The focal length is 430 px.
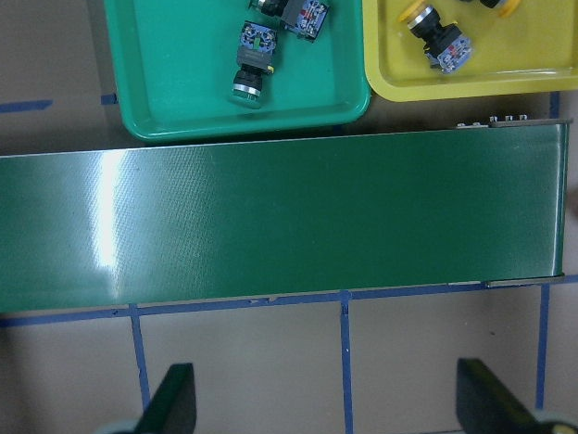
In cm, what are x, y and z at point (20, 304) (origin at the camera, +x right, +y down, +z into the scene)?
(-26.1, 8.5, 42.0)

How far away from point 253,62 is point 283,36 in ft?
0.17

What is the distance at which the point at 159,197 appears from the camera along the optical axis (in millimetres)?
404

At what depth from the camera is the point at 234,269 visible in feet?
1.37

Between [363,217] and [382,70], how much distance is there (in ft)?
0.51

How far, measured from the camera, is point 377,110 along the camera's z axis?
46.1cm

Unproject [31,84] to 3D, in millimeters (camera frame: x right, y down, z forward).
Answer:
(-271, -139, 452)

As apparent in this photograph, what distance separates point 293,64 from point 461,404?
385mm

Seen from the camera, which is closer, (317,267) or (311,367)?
(317,267)

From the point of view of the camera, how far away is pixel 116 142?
0.46m

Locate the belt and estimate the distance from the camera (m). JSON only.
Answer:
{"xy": [270, 224], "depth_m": 0.410}

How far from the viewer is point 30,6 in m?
0.44

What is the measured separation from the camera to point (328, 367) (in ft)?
1.69

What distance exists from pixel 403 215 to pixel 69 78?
1.217 ft

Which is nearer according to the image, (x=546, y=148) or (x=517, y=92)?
(x=546, y=148)

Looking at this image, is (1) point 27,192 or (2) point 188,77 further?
(2) point 188,77

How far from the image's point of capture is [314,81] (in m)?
0.45

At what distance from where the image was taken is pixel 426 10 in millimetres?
404
